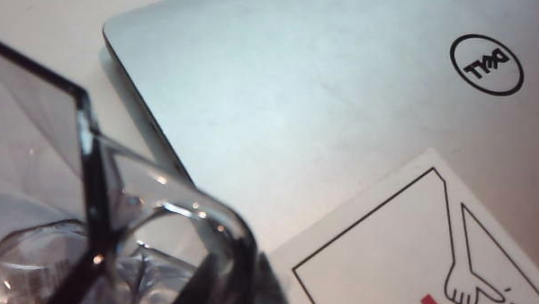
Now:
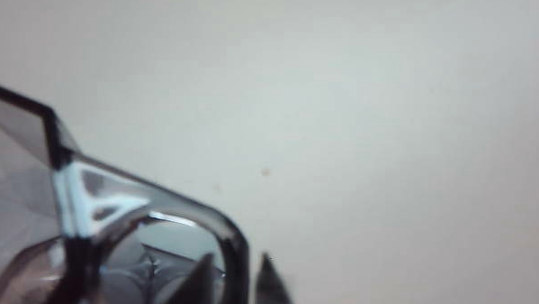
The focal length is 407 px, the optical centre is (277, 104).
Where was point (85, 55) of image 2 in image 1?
out of view
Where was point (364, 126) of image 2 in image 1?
out of view
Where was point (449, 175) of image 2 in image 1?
out of view
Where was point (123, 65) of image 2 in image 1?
out of view
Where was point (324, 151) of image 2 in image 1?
out of view
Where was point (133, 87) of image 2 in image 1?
out of view
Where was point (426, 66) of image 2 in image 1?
out of view
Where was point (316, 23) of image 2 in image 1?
out of view
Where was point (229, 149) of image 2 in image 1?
out of view
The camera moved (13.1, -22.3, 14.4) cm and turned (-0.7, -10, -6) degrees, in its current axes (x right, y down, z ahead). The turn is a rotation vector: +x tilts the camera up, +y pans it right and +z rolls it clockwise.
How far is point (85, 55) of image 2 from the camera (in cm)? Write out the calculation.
Match in image 1: out of view, so can't triangulate
Estimated depth ≈ 21.1 cm
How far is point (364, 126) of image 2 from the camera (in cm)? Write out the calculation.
Match in image 1: out of view, so can't triangulate
Estimated depth ≈ 19.8 cm
